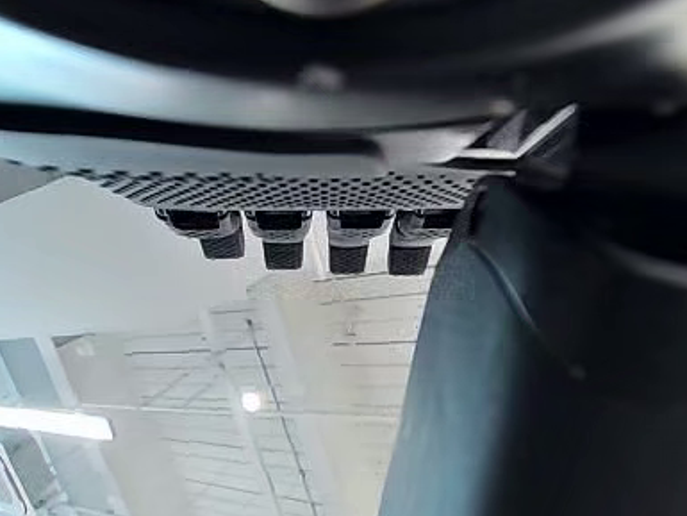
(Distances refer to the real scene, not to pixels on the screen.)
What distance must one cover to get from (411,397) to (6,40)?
0.193ft

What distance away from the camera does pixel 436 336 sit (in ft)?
0.208

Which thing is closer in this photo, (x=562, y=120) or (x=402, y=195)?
(x=562, y=120)

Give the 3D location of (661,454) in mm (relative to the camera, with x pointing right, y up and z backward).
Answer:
(27, -17, -45)

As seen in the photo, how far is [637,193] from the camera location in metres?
0.052

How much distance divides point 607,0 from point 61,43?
0.044 m

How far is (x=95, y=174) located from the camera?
0.227ft

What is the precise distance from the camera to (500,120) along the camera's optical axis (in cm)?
5.3

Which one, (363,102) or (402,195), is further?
(402,195)

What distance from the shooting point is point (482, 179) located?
64mm

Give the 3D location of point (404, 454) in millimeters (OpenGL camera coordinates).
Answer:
(8, -26, -68)

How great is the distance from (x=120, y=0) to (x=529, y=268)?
0.139ft

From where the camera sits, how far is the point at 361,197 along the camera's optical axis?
0.276ft

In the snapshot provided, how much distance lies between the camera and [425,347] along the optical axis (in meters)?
0.067

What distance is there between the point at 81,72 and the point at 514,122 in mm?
40

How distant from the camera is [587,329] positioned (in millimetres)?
47

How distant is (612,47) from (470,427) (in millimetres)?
37

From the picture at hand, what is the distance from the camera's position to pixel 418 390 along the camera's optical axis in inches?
2.65

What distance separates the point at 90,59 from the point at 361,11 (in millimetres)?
23

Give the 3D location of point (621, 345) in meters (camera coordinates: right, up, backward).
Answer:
(0.024, -0.007, -0.046)
